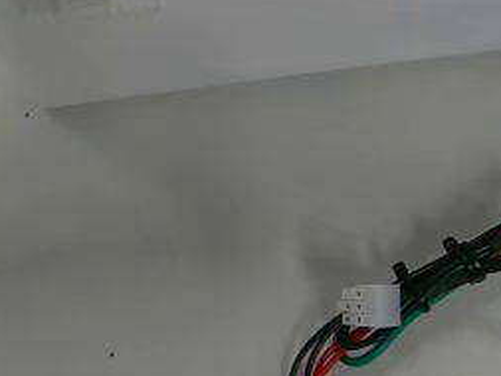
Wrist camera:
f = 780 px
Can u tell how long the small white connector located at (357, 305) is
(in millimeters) Estimated 21 mm.
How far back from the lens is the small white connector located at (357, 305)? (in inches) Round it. The depth is 10 in.
